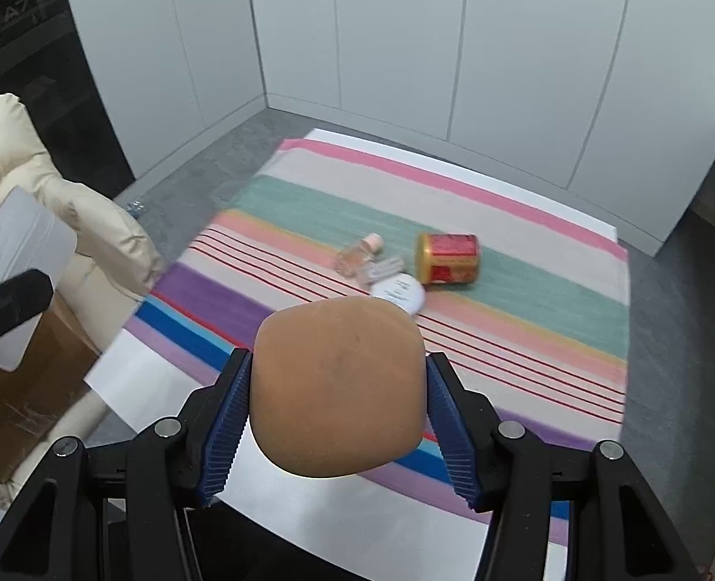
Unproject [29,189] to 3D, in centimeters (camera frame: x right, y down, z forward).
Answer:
(-59.3, -17.2, 43.6)

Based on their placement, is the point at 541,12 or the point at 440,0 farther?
the point at 440,0

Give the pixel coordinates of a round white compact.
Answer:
(401, 294)

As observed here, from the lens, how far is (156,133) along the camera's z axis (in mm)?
1112

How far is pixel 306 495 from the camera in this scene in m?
0.281

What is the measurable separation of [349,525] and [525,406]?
20.1 centimetres

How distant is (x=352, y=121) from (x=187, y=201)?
0.735m

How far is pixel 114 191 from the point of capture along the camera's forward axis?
1071 mm

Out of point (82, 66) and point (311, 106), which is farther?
point (311, 106)

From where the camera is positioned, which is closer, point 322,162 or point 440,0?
point 322,162

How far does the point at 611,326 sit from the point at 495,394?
0.190m

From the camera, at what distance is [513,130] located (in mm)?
1044

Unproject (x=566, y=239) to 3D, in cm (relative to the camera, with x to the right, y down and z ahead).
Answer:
(29.8, -6.6, 44.9)

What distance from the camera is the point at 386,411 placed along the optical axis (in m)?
0.107

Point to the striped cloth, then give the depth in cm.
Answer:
[510,318], 38.2 cm

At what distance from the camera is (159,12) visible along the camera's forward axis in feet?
2.684

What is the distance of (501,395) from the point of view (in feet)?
1.089

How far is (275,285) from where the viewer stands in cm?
40.7

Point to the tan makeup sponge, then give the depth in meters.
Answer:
[337, 388], 0.107 meters

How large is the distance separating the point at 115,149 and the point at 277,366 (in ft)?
4.269

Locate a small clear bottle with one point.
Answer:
(359, 254)
